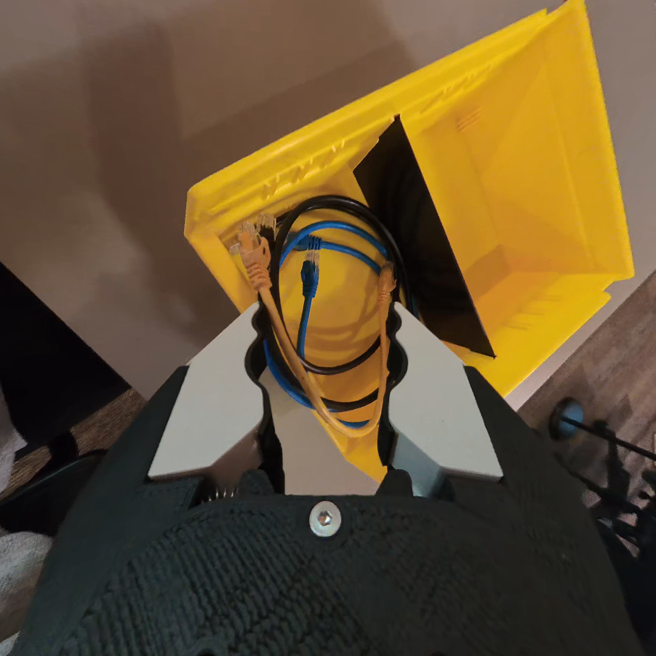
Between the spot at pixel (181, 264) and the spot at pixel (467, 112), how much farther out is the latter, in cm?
Just about 4.9 cm.

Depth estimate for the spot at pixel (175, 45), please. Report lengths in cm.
I'd say 19.2 cm.

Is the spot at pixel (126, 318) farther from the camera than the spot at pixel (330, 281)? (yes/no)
no

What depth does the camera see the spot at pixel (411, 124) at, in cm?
Around 22.0 cm.

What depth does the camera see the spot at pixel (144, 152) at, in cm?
It's about 19.5 cm away.

